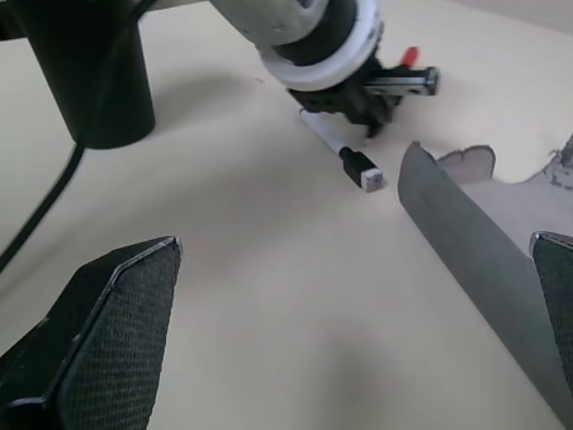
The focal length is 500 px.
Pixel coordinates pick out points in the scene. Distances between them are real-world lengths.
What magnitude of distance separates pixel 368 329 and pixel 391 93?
0.151 metres

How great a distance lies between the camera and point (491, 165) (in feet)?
0.874

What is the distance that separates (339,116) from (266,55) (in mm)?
102

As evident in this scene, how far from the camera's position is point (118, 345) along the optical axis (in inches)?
2.79

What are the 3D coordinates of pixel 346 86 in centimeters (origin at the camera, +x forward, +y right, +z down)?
(27.1, 3.3, -6.9)

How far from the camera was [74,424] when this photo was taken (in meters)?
0.059

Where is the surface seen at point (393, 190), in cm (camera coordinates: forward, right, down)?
(27.6, 5.9, -1.3)

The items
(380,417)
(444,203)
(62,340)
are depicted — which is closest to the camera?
(62,340)

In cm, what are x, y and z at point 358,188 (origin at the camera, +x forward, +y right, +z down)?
(28.2, 4.0, -1.5)

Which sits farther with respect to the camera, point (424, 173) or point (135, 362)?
point (424, 173)

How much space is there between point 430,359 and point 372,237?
7.6cm

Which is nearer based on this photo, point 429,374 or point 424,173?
point 429,374

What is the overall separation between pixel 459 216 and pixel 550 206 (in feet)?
0.248

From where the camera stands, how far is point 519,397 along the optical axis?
16.7cm

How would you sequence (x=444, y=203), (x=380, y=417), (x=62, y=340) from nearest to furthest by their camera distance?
(x=62, y=340) → (x=380, y=417) → (x=444, y=203)

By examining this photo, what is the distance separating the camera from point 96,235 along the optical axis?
26.4 centimetres

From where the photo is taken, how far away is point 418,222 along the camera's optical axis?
0.801 ft

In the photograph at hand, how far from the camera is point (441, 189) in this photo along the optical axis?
8.62 inches

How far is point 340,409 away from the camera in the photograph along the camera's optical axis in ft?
0.562

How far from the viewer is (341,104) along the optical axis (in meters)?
0.286

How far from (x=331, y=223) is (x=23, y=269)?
0.155 m

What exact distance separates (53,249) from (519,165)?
0.847 feet

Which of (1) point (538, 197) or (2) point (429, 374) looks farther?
(1) point (538, 197)
